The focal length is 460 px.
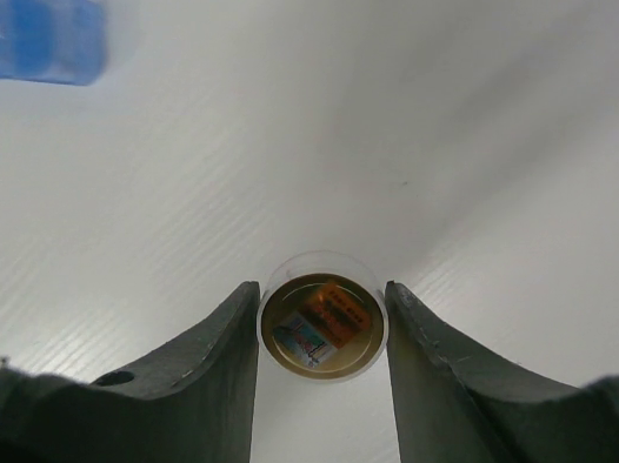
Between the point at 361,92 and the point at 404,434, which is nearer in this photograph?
the point at 404,434

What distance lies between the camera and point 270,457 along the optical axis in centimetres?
26.1

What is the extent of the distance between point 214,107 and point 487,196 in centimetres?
13.7

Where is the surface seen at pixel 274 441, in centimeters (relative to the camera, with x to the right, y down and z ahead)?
(-2.0, 11.8, 25.9)

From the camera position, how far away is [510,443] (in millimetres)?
51

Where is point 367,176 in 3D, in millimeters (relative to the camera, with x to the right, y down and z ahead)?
(28, -26, 220)

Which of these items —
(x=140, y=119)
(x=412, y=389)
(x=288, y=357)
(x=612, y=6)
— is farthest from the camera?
(x=140, y=119)

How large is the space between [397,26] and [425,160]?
0.061m

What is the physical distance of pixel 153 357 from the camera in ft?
0.287

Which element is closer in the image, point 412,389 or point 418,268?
point 412,389

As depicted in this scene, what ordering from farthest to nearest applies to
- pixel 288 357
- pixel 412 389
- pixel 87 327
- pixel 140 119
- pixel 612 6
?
pixel 87 327
pixel 140 119
pixel 612 6
pixel 288 357
pixel 412 389

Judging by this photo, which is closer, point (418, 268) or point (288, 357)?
point (288, 357)

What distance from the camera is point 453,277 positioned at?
0.224 metres

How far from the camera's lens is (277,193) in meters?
0.228

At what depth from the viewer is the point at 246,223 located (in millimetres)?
233

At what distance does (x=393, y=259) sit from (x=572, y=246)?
0.085 m

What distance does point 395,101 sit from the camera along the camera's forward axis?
0.693ft

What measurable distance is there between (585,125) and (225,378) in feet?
0.637

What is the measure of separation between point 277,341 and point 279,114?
0.122 meters

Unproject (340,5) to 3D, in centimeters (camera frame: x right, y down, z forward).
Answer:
(1.4, -10.1, 20.6)

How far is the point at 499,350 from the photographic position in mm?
229

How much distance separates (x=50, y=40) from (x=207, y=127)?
77 millimetres

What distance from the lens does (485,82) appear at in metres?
0.204
